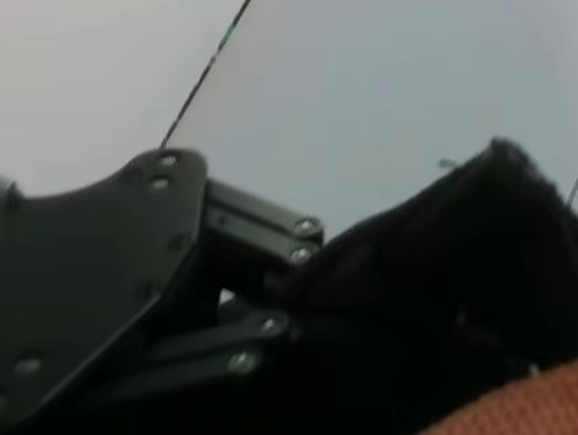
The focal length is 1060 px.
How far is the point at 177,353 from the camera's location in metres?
0.192

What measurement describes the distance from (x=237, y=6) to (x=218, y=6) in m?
0.020

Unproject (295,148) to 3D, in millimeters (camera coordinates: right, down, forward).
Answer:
(5, -54, 840)

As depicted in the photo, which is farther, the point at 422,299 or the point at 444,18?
the point at 444,18

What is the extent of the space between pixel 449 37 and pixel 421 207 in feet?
2.188

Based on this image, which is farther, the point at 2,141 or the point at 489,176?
the point at 2,141

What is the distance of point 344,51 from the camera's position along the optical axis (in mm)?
870

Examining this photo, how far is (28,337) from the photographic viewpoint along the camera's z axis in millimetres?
198

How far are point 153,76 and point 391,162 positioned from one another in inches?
9.66

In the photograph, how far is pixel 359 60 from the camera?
2.798 feet

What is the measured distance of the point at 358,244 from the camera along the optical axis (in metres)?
0.178

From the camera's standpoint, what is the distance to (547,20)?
2.514 ft

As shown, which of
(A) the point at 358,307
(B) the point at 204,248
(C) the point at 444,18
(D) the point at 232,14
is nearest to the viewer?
(A) the point at 358,307

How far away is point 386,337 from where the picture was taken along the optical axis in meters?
0.181

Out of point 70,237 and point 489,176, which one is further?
point 70,237

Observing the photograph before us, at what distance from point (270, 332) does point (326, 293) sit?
0.012 m

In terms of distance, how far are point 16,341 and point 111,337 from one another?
0.018m

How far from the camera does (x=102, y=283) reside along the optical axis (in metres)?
0.204

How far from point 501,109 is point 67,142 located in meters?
0.348

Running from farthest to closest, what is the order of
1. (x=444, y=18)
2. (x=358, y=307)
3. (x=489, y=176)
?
(x=444, y=18) → (x=358, y=307) → (x=489, y=176)

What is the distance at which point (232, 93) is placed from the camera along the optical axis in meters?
0.919

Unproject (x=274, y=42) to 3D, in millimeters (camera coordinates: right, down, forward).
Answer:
(-12, -149, 925)

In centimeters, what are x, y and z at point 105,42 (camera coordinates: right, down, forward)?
(-14.5, -13.9, 88.3)
